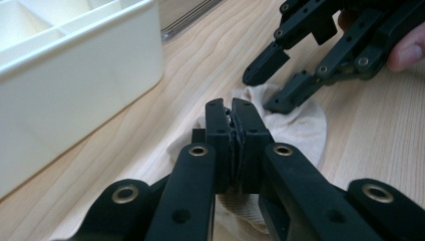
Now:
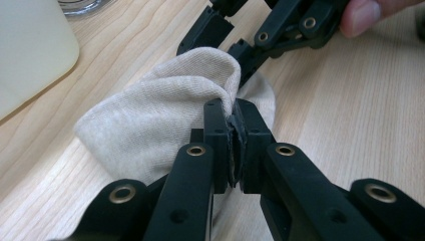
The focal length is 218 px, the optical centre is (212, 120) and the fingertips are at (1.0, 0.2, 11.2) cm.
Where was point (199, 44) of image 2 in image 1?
[263, 71]
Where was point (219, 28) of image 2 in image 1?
[279, 58]
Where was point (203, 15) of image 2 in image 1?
[269, 48]
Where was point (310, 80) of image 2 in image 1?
[350, 106]
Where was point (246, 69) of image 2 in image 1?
[305, 93]
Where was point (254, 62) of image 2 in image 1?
[312, 88]
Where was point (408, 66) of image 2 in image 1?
out of view
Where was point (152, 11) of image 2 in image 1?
[216, 41]
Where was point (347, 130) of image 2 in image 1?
[385, 148]
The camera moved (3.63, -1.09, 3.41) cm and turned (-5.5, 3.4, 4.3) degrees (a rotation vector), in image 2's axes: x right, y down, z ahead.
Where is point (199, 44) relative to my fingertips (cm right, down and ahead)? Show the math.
Same point in image 1: (263, 71)
Lens distortion: small
With the camera's turn undone = (263, 71) rotated by (5.5, -3.4, -4.3) degrees = (246, 46)
Disparity in x = 246 - 199 = 47 px
Pixels from centre = 246 - 212 = 34 px
Depth = (focal length * move right - pixels from centre * move ahead) / disparity = (218 * 3.63 - 34 * 3.41) / 47 = (791.34 - 115.94) / 47 = 675.4 / 47 = 14.4 cm
Right of the camera = (x - centre x) * depth / focal length = (199 - 212) * 14.4 / 218 = -0.9 cm
Down from the camera = (y - centre y) * depth / focal length = (44 - 120) * 14.4 / 218 = -5.0 cm
From the fingertips = (right, down, depth) - fingertips = (-0.9, -5.0, 14.4) - (1.0, 0.2, 11.2) = (-1.9, -5.2, 3.2) cm
Would the fingertips close on that exact spot? no
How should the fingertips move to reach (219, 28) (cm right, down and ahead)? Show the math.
Same point in image 1: (279, 58)
Lens distortion: small
With the camera's turn undone = (279, 58) rotated by (5.5, -3.4, -4.3) degrees = (261, 31)
Disparity in x = 261 - 219 = 42 px
Pixels from centre = 261 - 212 = 49 px
Depth = (focal length * move right - pixels from centre * move ahead) / disparity = (218 * 3.63 - 49 * 3.41) / 42 = (791.34 - 167.09) / 42 = 624.25 / 42 = 14.9 cm
Right of the camera = (x - centre x) * depth / focal length = (219 - 212) * 14.9 / 218 = 0.5 cm
Down from the camera = (y - centre y) * depth / focal length = (28 - 120) * 14.9 / 218 = -6.3 cm
From the fingertips = (right, down, depth) - fingertips = (0.5, -6.3, 14.9) - (1.0, 0.2, 11.2) = (-0.5, -6.5, 3.7) cm
Would the fingertips close on that exact spot? no
